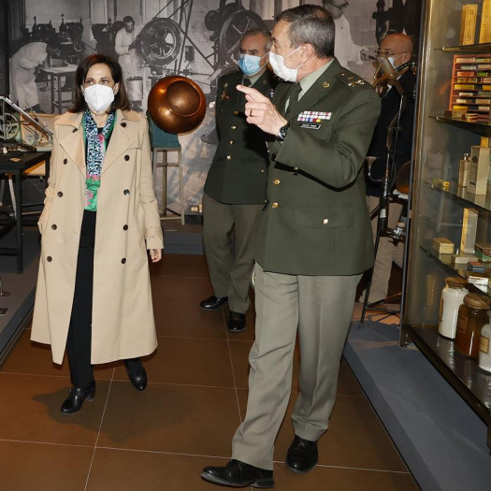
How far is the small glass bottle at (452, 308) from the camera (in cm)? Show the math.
Edges: (460, 277), (442, 336)
Actual size ≈ 32.7 cm
Size in pixels = √((460 − 442)² + (336 − 277)²) = 62 px
Focal length ≈ 760 px
Distance = focal length × actual size / size in pixels = 760 × 32.7 / 62 = 400.8 cm
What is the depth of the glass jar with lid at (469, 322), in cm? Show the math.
Edges: (476, 293), (466, 357)
Actual size ≈ 31.6 cm
Size in pixels = √((476 − 466)² + (357 − 293)²) = 65 px
Distance = focal length × actual size / size in pixels = 760 × 31.6 / 65 = 369.5 cm
